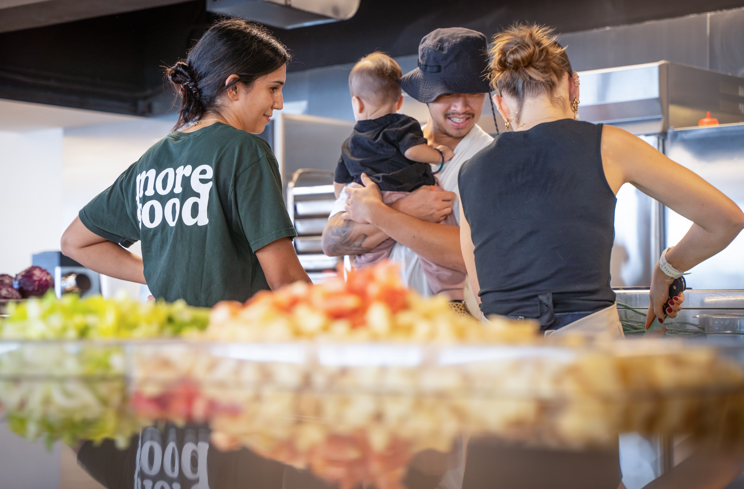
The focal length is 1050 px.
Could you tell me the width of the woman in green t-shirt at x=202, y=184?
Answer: roughly 0.35 metres
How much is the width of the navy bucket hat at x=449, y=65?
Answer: 0.24 metres
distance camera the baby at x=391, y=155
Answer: That's 2.89 metres.
